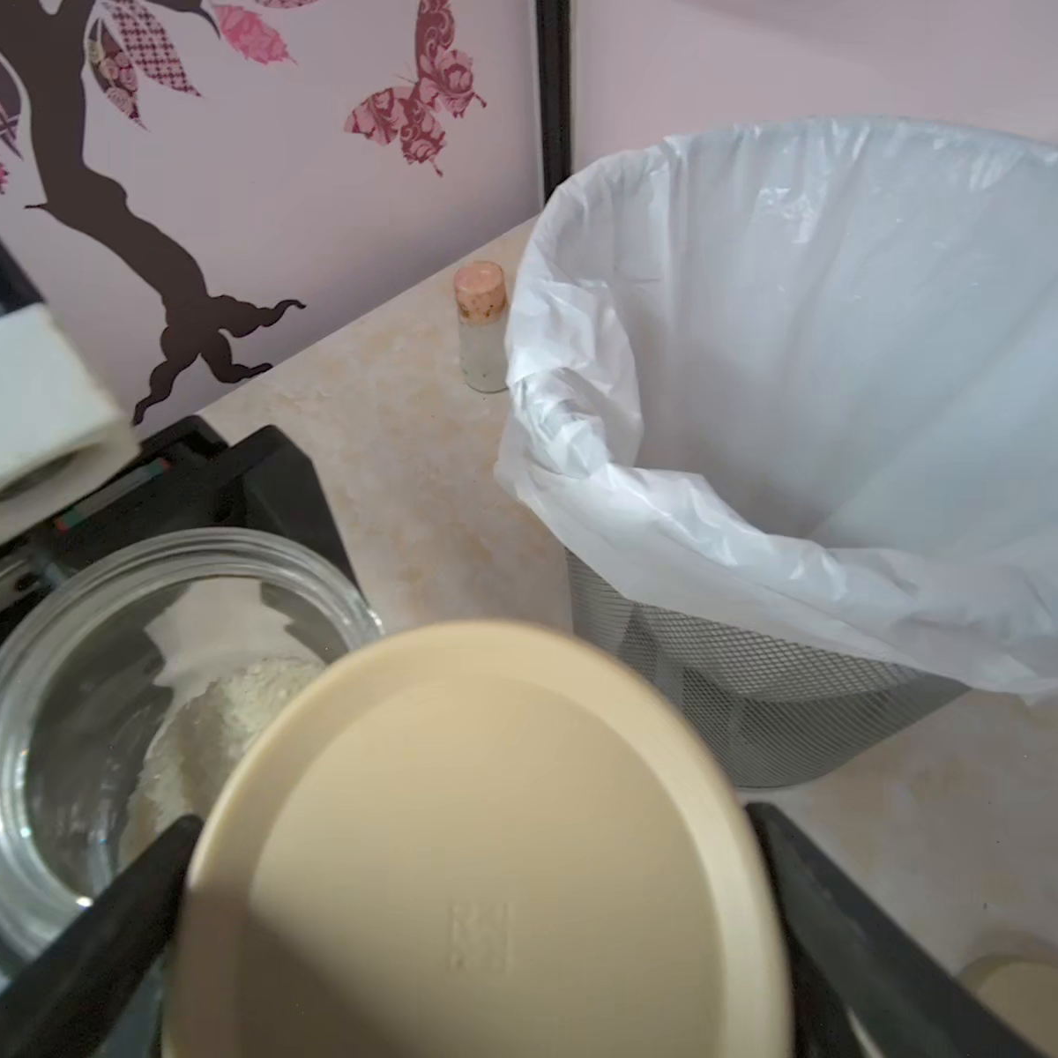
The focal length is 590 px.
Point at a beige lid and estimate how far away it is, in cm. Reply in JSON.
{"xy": [480, 875], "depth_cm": 8.6}
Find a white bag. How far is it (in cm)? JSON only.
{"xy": [934, 402], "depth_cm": 30.4}
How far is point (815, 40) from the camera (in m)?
0.524
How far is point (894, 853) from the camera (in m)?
0.359
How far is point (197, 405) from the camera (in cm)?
73.5
